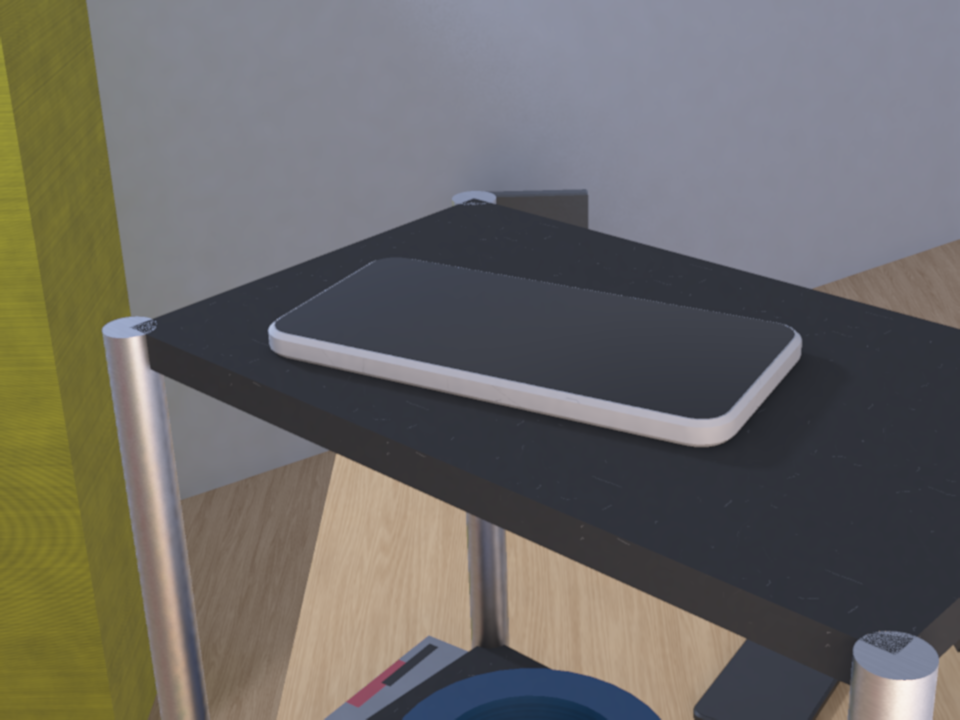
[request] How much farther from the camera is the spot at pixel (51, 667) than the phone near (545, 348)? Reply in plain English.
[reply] The range offset of the spot at pixel (51, 667) beyond the phone near (545, 348) is 5.9ft.
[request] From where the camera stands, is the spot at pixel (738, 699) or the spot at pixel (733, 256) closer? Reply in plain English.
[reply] Between the spot at pixel (738, 699) and the spot at pixel (733, 256), the lens is nearest to the spot at pixel (738, 699).
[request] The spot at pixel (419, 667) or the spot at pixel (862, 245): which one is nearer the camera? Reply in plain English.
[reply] Depth-wise, of the spot at pixel (419, 667) and the spot at pixel (862, 245), the nearer is the spot at pixel (419, 667).
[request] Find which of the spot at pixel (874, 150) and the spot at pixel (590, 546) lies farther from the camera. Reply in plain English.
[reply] Of the spot at pixel (874, 150) and the spot at pixel (590, 546), the one sitting further away is the spot at pixel (874, 150).
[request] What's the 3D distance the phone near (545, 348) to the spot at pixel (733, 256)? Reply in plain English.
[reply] Straight-line distance, the phone near (545, 348) to the spot at pixel (733, 256): 11.3ft.
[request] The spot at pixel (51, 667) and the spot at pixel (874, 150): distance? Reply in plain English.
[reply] A straight line from the spot at pixel (51, 667) to the spot at pixel (874, 150) would be 8.7ft long.
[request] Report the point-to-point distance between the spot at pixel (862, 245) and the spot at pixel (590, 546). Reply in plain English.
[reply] From the spot at pixel (862, 245) to the spot at pixel (590, 546) it is 12.8ft.
